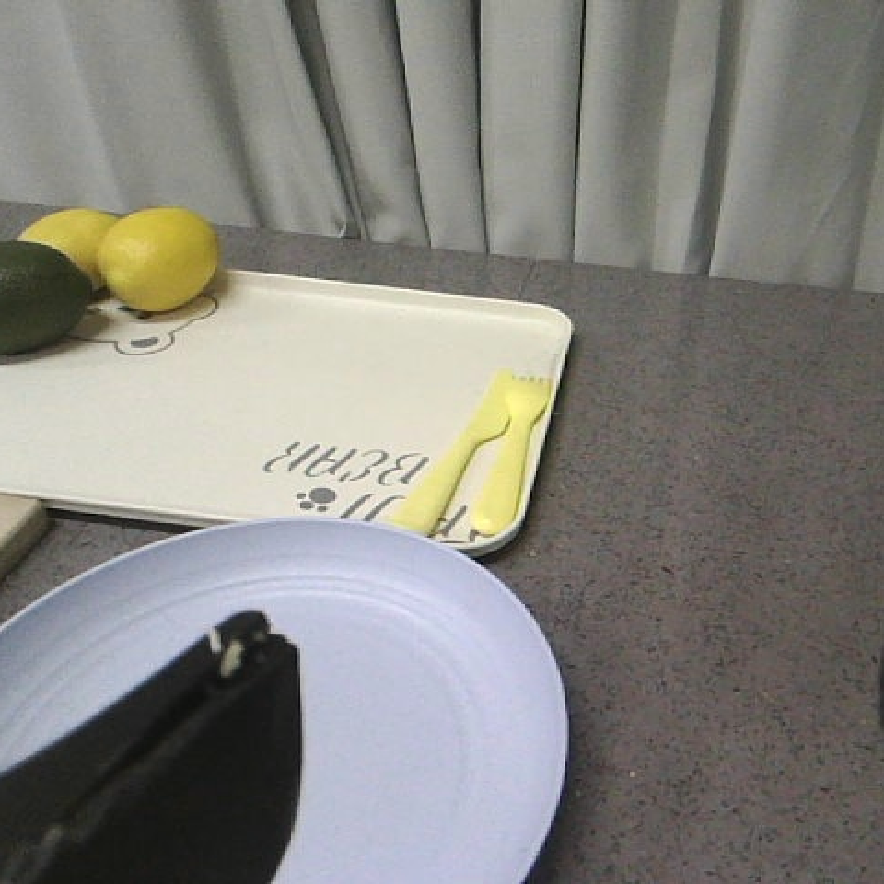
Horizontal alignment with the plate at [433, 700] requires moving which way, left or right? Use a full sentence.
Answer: From the hand's current position, the plate at [433, 700] is to the left.
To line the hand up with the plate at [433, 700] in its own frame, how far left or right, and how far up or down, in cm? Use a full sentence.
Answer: To line the gripper up with the plate at [433, 700] in its own frame, it should move 5.7 centimeters to the left and 16.0 centimeters down.
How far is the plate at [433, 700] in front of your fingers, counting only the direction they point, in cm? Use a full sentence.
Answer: The along-axis distance from the fingertips to the plate at [433, 700] works out to 20.2 centimeters.
